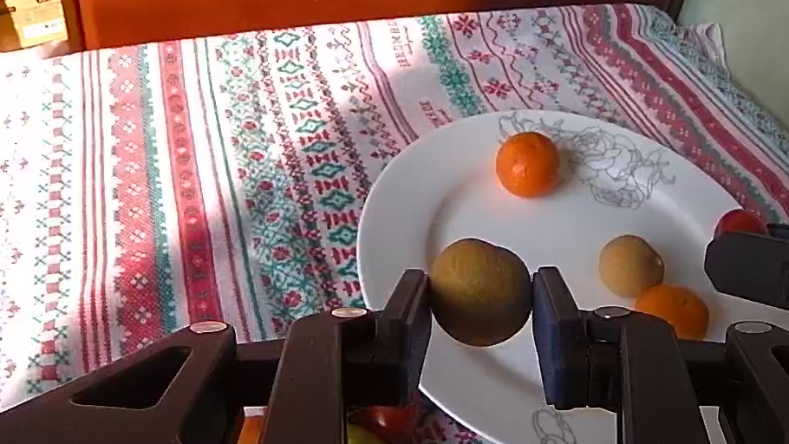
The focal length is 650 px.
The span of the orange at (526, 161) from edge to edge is 3.1 centimetres.
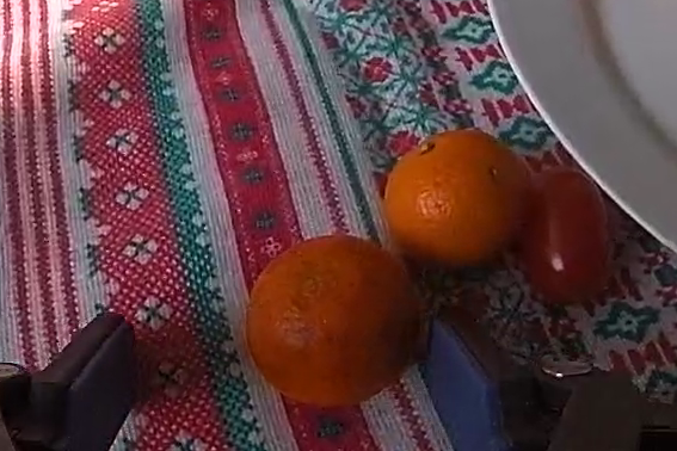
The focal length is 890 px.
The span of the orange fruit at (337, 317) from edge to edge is 3.2 centimetres.
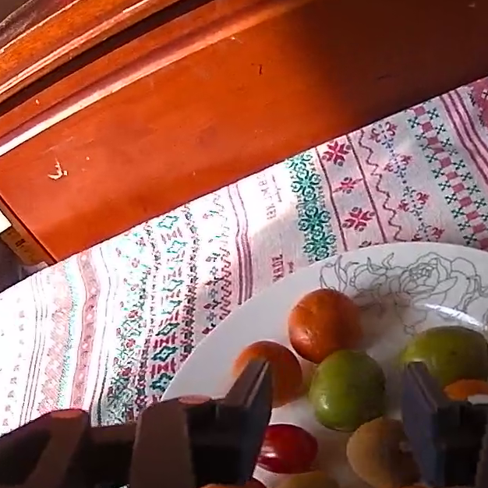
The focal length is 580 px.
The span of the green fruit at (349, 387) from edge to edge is 3.0 centimetres.
